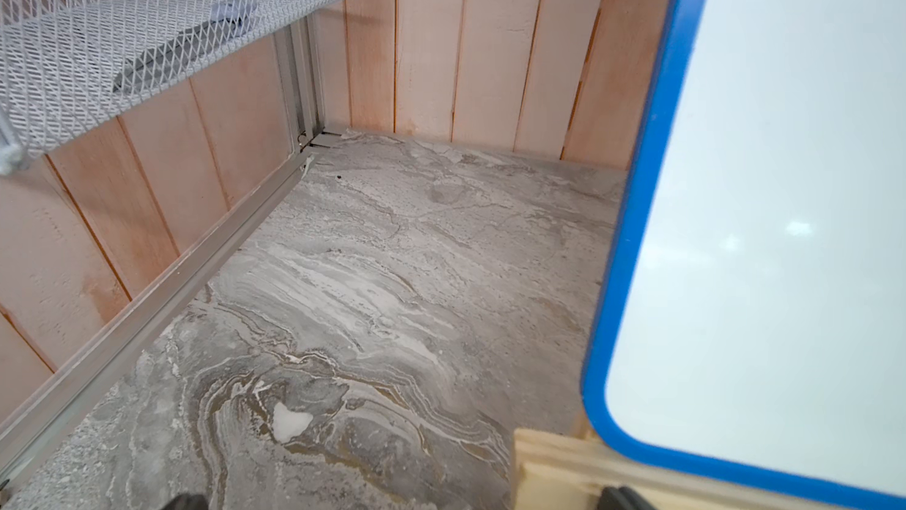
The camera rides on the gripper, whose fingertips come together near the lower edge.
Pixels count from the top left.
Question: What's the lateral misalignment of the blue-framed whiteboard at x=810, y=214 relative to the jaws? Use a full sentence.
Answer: The arm's lateral step to align the jaws with the blue-framed whiteboard at x=810, y=214 is 85 millimetres to the right.

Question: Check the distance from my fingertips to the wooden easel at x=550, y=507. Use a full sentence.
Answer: The gap between the jaw tips and the wooden easel at x=550, y=507 is about 38 millimetres.

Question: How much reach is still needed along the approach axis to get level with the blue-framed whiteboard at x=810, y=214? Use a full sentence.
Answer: The forward distance from the fingertips along the approach axis to the blue-framed whiteboard at x=810, y=214 is 19 millimetres.

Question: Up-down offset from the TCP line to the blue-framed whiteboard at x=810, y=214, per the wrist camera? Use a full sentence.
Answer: From the hand camera's perspective, the blue-framed whiteboard at x=810, y=214 is offset from the gripper centerline by 59 millimetres up.

